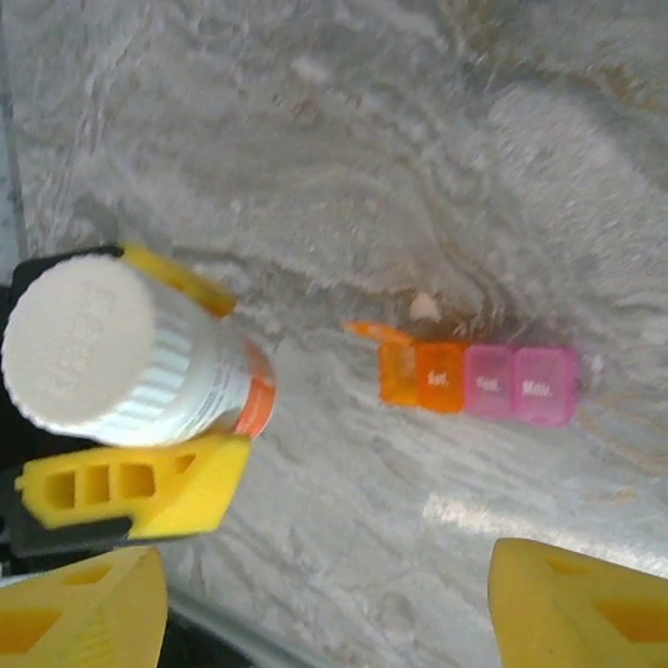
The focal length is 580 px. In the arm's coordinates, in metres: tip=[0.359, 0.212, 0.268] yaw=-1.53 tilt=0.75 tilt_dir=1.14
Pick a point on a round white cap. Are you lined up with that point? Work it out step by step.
Round white cap: at (99, 338)
Going straight down, the gripper lands at: (645, 367)
Gap right in the image ~ -0.063 m
Gap up in the image ~ 0.035 m
Image right, in the arm's axes = (cos(yaw), sin(yaw)) = (cos(-1.53), sin(-1.53)) = (0.041, -0.999)
Image up, in the arm's axes = (-sin(yaw), cos(yaw)) = (0.999, 0.041)
Move = gap right * image right + gap up * image up = -0.063 * (0.041, -0.999) + 0.035 * (0.999, 0.041) = (0.032, 0.064) m
New position = tip + move = (0.359, 0.212) + (0.032, 0.064) = (0.391, 0.276) m
Distance to move = sqrt(0.032**2 + 0.064**2) = 0.072 m
Lined up (within 0.02 m)? 0.072 >= 0.02, so no
